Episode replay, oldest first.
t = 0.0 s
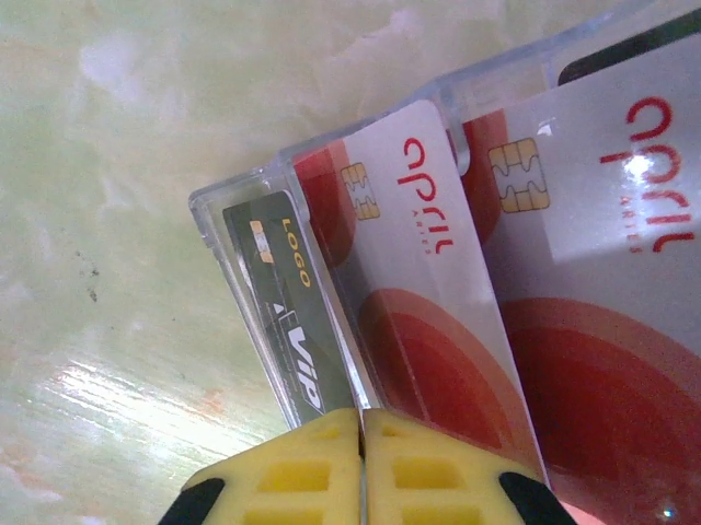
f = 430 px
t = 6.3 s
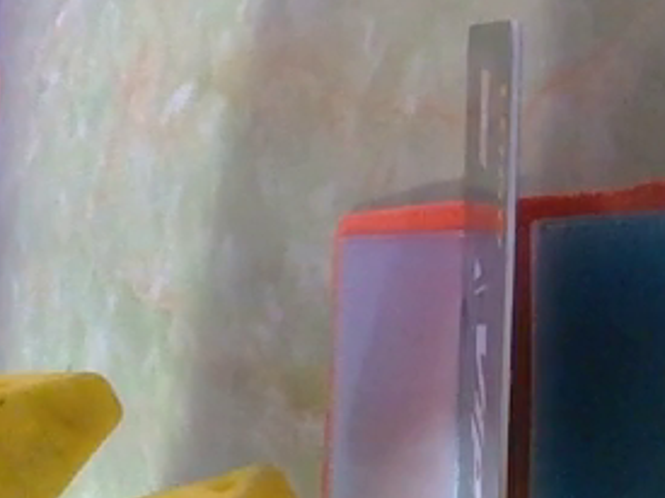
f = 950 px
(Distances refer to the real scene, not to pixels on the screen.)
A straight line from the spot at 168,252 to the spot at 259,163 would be 6.7 centimeters long.
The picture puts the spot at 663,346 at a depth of 9.4 centimeters.
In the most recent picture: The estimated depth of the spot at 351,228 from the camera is 18.8 centimeters.
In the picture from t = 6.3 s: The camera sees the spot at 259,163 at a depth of 23.3 centimeters.
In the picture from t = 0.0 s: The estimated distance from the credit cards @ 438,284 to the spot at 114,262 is 10.6 centimeters.
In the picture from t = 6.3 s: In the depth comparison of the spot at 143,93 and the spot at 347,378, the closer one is the spot at 347,378.
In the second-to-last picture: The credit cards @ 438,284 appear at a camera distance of 7.2 centimeters.
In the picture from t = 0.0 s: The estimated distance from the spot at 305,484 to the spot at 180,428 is 8.8 centimeters.
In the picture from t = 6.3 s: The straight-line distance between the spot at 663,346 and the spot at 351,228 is 10.0 centimeters.
